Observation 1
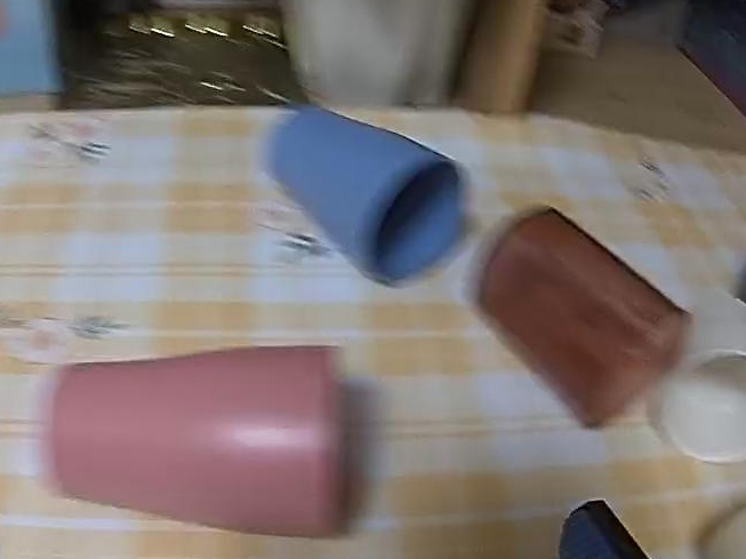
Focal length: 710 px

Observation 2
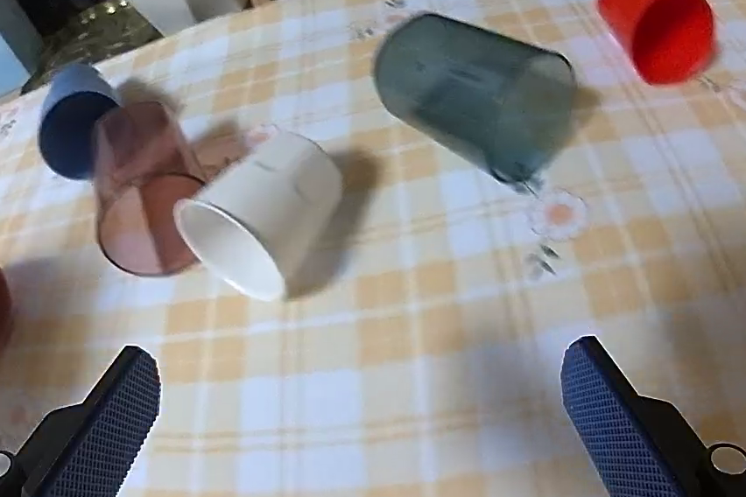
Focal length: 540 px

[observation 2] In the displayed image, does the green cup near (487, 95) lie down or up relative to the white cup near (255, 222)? up
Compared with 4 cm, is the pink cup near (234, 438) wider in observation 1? Yep
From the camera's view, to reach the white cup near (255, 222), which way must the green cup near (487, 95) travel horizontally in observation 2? left
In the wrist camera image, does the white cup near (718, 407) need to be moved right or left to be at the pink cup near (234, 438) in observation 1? left
